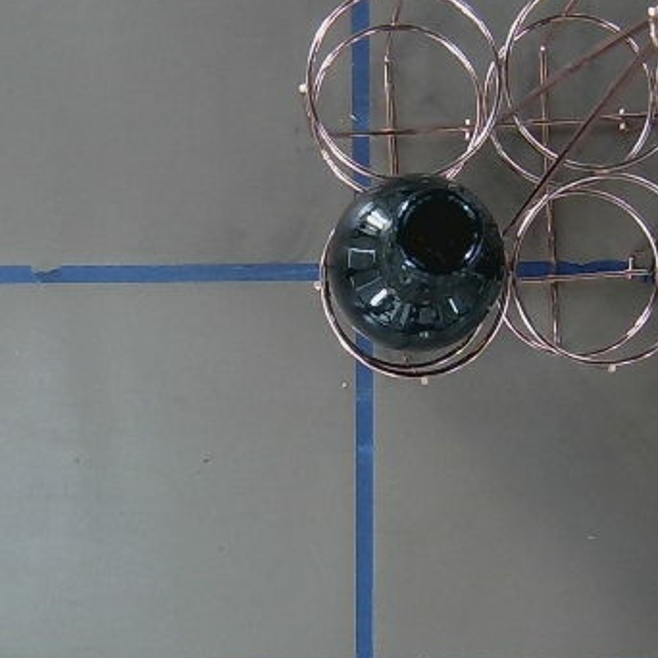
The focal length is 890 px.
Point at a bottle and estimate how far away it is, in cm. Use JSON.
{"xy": [414, 272], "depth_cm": 26.1}
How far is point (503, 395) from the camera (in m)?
0.52
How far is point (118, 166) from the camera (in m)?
0.51
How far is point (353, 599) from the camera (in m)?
0.53
